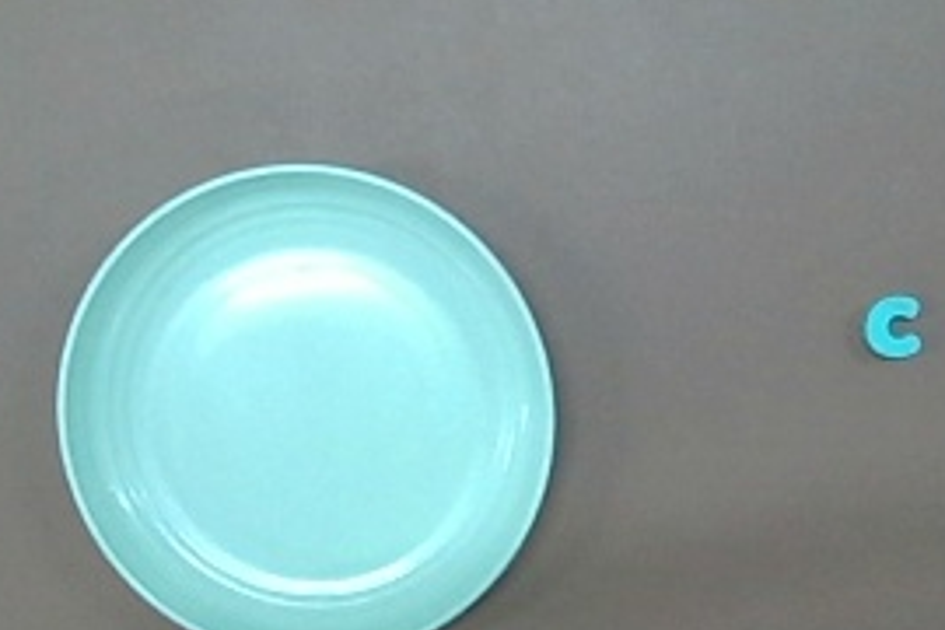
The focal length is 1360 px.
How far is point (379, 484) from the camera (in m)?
0.555
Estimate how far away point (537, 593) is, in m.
0.568
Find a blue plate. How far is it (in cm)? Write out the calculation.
Position in the image: (306, 383)
Edges: (61, 413), (551, 413)
Size in pixels = 551 - 61 = 490 px
Real size ≈ 19.6 cm
Depth = focal length * real size / size in pixels = 1360 * 19.6 / 490 = 54.4 cm
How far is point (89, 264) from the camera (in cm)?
55.3
